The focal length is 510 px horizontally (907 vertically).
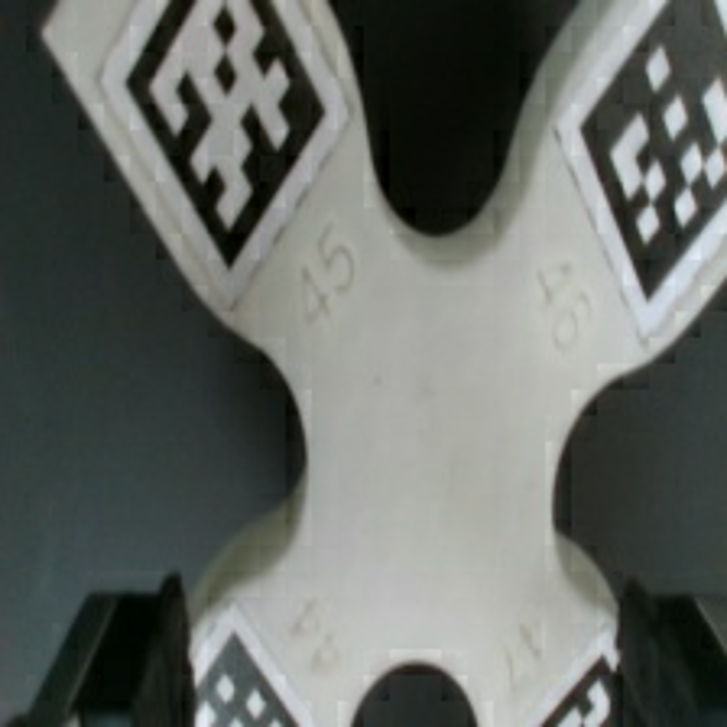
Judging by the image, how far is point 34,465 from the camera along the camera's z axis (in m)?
0.12

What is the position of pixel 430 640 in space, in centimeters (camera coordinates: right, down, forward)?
(0.9, 2.4, 7.8)

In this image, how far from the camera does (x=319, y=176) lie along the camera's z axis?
65 millimetres

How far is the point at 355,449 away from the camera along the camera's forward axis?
0.07 m

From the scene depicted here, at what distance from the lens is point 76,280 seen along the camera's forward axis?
0.382ft

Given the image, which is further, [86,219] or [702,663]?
[86,219]

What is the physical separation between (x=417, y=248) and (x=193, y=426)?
76 millimetres

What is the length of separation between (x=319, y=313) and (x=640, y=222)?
1.77 inches

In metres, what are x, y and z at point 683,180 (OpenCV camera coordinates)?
(0.046, -0.015, 0.075)

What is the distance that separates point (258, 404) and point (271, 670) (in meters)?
0.05

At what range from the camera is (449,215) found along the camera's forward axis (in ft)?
0.37

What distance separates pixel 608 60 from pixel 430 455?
1.42 inches

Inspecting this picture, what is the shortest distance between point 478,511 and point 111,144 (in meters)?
0.06

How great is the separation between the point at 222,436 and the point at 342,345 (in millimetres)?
65

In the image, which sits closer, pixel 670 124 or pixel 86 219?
pixel 670 124

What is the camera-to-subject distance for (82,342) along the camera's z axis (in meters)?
0.12

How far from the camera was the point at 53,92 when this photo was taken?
0.355 ft

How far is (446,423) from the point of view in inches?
2.81

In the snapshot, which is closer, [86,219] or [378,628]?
[378,628]

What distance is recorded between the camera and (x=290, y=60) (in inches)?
2.47

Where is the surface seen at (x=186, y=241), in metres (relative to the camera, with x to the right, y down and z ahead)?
(-0.023, -0.008, 0.066)
